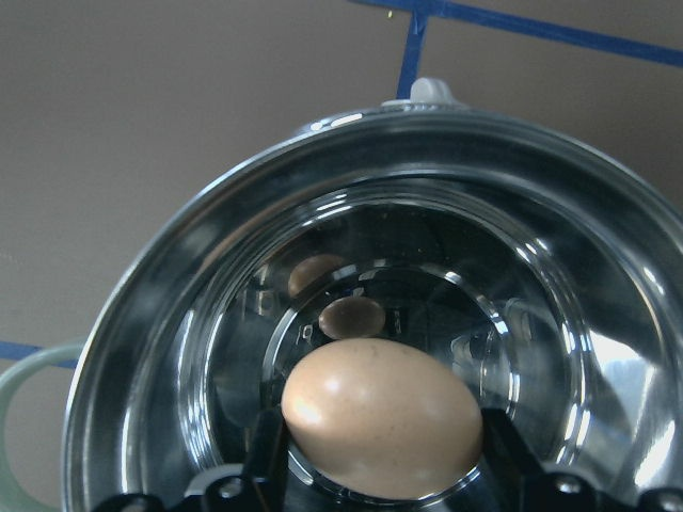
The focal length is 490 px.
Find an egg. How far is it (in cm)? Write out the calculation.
Location: (378, 415)
Edges: (282, 394), (480, 443)
Span in pixels = sqrt((480 - 282)**2 + (443 - 394)**2) = 204 px
Real span ~ 6.1 cm
Depth = focal length * real span / span in pixels = 490 * 6.1 / 204 = 14.7 cm
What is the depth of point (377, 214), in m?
0.23
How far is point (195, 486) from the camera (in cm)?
11.4
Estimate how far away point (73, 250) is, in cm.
28.8
